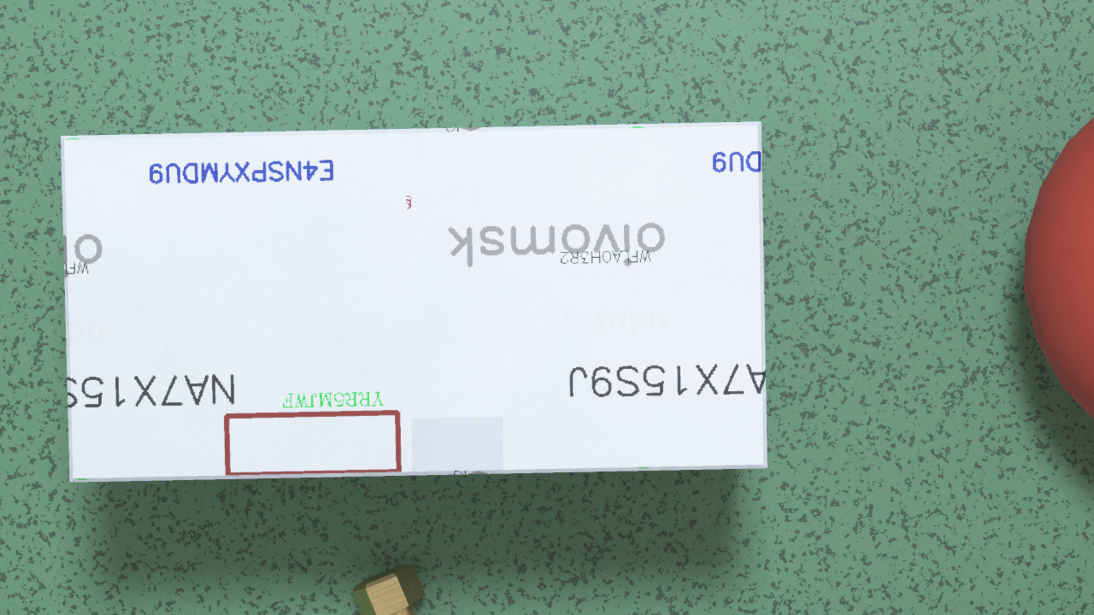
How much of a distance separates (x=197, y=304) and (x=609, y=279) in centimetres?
7.8

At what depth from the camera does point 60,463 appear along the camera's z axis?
23.67 inches

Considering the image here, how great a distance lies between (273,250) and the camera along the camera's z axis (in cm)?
52.1

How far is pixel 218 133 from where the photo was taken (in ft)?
1.708

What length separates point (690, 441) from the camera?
52.2 centimetres

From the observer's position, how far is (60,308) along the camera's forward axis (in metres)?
0.600

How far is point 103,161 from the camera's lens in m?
0.520

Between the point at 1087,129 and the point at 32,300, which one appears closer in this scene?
the point at 1087,129

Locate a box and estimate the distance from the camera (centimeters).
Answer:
[414,301], 52.1 centimeters

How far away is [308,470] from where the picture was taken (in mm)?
522

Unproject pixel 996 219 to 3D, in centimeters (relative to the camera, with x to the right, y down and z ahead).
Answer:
(9.8, -1.9, 59.9)

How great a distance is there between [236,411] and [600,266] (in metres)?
0.074

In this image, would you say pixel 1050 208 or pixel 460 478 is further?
pixel 460 478

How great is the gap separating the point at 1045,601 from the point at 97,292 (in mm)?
221

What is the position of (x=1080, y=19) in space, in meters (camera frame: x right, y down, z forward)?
(0.116, -0.063, 0.597)

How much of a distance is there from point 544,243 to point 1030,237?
0.107 metres

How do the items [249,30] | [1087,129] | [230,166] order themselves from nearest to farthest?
[230,166] < [1087,129] < [249,30]

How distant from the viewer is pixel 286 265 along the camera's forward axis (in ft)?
1.709
